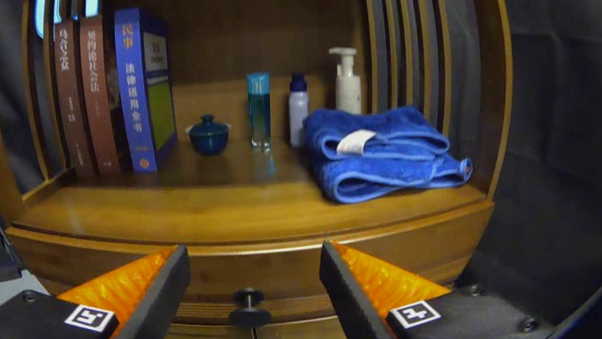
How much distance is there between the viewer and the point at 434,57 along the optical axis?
0.35 metres

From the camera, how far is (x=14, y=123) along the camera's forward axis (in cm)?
64.6

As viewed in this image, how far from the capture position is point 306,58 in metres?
0.51

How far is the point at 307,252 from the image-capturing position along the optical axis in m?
0.23

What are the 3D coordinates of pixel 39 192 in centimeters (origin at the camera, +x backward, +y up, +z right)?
(-24.0, -4.9, -30.9)

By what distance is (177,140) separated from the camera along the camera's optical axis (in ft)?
1.67

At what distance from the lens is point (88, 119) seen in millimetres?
317

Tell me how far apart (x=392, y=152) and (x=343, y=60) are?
240mm

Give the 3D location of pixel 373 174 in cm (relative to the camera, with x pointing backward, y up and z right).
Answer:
(-28.2, -0.7, 7.3)

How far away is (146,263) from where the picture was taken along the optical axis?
0.387 ft

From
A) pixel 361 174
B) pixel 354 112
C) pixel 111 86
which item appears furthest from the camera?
pixel 354 112

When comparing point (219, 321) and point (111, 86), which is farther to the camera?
point (111, 86)

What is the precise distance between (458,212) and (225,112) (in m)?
0.43

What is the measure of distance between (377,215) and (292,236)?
8.4cm

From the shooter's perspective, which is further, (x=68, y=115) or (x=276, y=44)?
(x=276, y=44)

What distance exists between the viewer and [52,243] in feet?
0.61

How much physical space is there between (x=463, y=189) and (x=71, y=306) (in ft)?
1.15

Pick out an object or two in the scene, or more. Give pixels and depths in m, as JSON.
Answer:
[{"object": "blue cap", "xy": [298, 83], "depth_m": 0.439}, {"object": "worktop", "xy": [212, 211], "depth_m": 0.277}]
